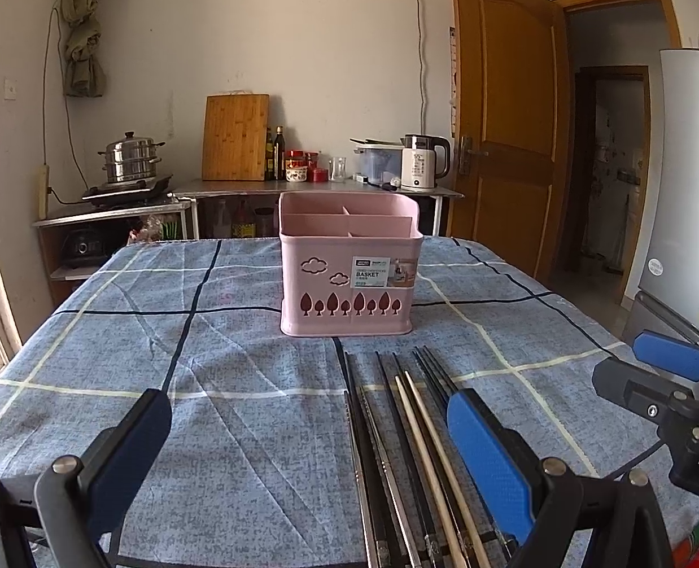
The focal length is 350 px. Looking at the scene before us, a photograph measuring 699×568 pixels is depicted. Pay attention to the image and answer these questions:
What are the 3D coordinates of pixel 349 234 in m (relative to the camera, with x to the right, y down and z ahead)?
(0.001, -0.053, 0.374)

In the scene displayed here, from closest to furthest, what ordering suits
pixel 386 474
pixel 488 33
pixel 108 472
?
pixel 108 472
pixel 386 474
pixel 488 33

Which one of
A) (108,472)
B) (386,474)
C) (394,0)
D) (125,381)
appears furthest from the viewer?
(394,0)

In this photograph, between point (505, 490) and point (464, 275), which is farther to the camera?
point (464, 275)

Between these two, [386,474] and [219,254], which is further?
[219,254]

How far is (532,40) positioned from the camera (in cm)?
128.1

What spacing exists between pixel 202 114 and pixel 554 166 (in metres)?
1.849

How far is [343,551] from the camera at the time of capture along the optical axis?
15.0 cm

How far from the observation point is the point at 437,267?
57.6 cm

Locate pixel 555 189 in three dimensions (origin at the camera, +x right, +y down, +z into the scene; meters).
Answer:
(1.161, -0.520, 1.644)

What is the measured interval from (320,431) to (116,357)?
218 millimetres

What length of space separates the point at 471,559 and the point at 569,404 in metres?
0.189

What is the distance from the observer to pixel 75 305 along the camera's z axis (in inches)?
14.22

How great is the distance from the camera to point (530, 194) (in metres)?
1.615

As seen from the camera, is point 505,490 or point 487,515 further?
point 487,515

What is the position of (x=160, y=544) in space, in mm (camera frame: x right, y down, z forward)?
(-100, 146, 131)

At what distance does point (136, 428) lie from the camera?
0.239 feet

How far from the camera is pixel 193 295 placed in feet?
1.375

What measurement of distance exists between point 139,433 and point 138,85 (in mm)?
1865

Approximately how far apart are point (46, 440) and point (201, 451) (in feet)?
0.444

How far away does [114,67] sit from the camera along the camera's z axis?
119.7cm

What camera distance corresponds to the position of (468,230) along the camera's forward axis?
160.5 centimetres

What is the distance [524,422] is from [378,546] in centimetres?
16.6
